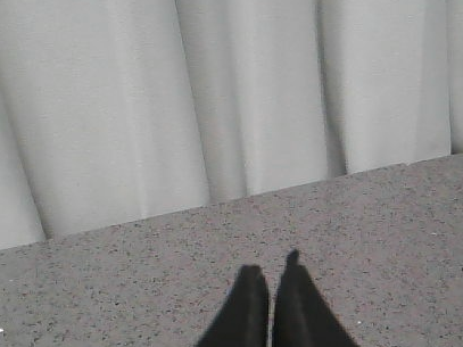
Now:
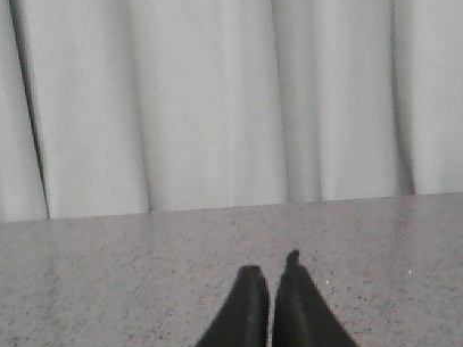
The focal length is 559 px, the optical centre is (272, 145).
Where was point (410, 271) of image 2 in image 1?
[356, 318]
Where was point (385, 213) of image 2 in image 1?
[319, 212]
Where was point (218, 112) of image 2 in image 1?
[116, 110]
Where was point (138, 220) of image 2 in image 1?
[30, 251]
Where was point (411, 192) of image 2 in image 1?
[342, 168]
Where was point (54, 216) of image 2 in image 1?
out of view
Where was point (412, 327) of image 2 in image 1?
out of view
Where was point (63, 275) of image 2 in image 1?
out of view
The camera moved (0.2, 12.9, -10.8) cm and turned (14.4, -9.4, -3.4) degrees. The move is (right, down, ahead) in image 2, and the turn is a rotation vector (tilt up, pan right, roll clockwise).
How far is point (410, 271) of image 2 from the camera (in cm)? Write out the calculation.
Match in image 1: (356, 318)
Lens distortion: small
Corrected for the turn = (356, 318) rotated by (-14.4, 9.4, 3.4) degrees = (454, 509)
Parallax in y = 509 - 271 = 238 px
Pixels from centre = 509 - 145 = 364 px
Depth = (focal length × move down - pixels from centre × move ahead) / parallax = (559 × 12.9 - 364 × (-10.8)) / 238 = (7211.1 - (-3931.2)) / 238 = 11142.3 / 238 = 46.8 cm
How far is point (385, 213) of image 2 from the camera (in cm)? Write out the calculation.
Match in image 1: (319, 212)
Lens distortion: small
Corrected for the turn = (319, 212) rotated by (-14.4, 9.4, 3.4) degrees = (411, 373)
Parallax in y = 373 - 213 = 160 px
Pixels from centre = 373 - 145 = 228 px
Depth = (focal length × move down - pixels from centre × move ahead) / parallax = (559 × 12.9 - 228 × (-10.8)) / 160 = (7211.1 - (-2462.4)) / 160 = 9673.5 / 160 = 60.5 cm
